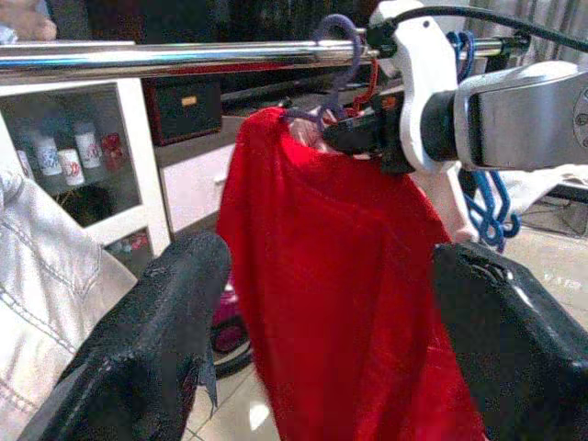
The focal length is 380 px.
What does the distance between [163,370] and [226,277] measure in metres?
0.04

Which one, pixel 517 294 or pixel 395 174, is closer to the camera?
pixel 517 294

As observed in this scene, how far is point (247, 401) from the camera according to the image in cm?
101.3

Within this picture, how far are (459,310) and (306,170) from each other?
0.944ft

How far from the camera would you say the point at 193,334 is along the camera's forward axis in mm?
75

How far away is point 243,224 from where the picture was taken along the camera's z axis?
44.2 cm

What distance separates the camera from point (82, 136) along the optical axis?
0.90 meters

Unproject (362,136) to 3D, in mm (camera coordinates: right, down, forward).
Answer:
(51, -67, 297)

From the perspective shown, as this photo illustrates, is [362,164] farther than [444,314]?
Yes

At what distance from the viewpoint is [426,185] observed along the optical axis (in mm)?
302

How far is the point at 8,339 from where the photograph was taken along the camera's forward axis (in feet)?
0.89

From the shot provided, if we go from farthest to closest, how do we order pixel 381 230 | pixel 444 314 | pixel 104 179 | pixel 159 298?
1. pixel 104 179
2. pixel 381 230
3. pixel 444 314
4. pixel 159 298

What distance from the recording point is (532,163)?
0.697 ft

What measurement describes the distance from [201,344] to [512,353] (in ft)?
0.20

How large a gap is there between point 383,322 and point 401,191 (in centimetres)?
12.0

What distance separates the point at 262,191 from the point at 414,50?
0.21 meters

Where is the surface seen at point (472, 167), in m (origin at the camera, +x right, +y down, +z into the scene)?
(0.114, -0.034, 0.244)

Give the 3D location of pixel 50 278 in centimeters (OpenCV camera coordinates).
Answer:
(-22.7, 5.3, 33.8)

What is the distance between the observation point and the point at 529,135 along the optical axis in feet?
0.68

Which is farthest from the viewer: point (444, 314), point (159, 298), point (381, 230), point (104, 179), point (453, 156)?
point (104, 179)

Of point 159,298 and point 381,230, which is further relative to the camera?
point 381,230

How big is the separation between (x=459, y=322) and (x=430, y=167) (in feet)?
0.65

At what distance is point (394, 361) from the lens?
33.6 centimetres
